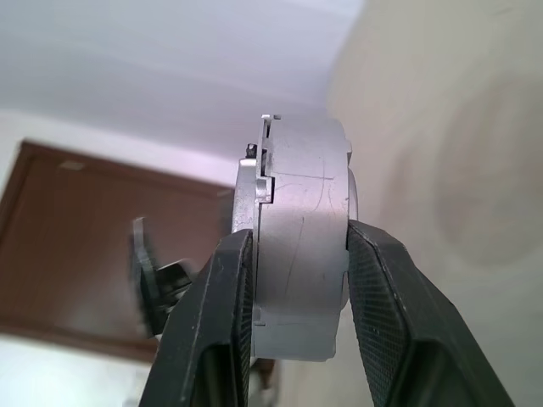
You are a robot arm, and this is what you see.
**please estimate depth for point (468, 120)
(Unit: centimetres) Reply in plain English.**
It's roughly 20.9cm from the lens.

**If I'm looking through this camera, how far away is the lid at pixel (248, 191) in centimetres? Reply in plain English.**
Maybe 10.8cm.

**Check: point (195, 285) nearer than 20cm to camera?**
yes

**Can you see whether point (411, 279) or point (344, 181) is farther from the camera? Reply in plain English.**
That's point (344, 181).

